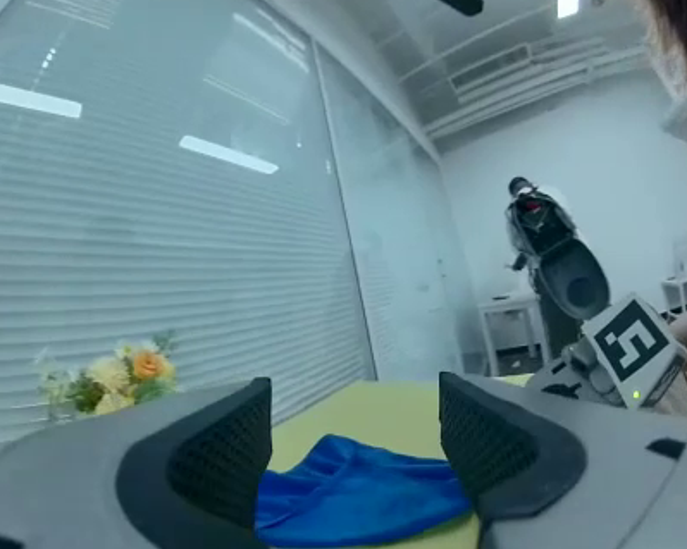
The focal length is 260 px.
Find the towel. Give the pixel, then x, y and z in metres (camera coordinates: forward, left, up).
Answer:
(357, 489), at (0.284, -0.016, -0.275)

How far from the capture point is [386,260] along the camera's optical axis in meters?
1.117

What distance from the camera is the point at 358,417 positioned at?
1.664 ft

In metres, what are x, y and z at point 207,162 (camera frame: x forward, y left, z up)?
(0.529, 0.316, 0.254)

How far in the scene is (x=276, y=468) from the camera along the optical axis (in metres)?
0.353

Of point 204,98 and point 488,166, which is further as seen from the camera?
point 488,166

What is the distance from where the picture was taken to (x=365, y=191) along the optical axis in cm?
111.6

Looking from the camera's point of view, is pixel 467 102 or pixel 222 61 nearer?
pixel 222 61

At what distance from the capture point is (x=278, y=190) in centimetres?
69.5

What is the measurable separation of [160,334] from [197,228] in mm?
226

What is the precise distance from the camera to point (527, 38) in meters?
1.715

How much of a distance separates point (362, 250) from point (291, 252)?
0.351m

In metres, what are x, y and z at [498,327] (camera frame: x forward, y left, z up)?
(2.188, -1.423, -0.514)

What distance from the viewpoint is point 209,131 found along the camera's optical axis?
21.20 inches

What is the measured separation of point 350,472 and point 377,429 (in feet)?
0.427

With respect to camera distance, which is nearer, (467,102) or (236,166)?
(236,166)

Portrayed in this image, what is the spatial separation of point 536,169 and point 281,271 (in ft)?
9.673

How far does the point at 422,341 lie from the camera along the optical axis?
1.251 meters
